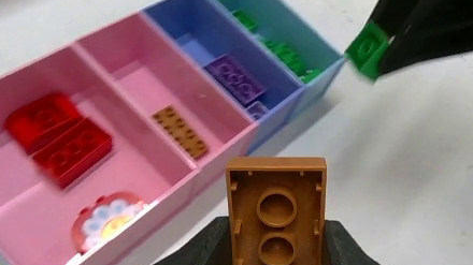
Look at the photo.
[INFO] the red lego at pixel column 72, row 153 width across: 1.5 inches
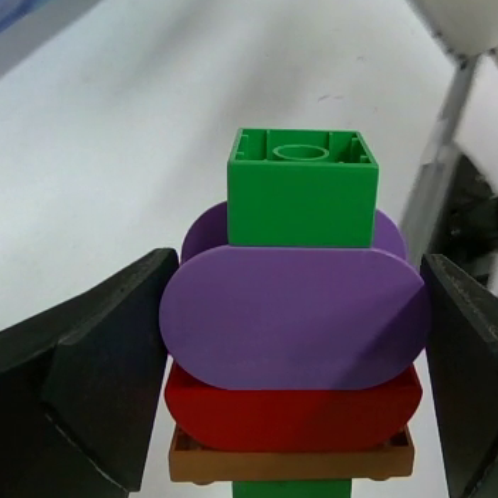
[INFO] the green brick at pixel column 302, row 186 width across: 1.2 inches
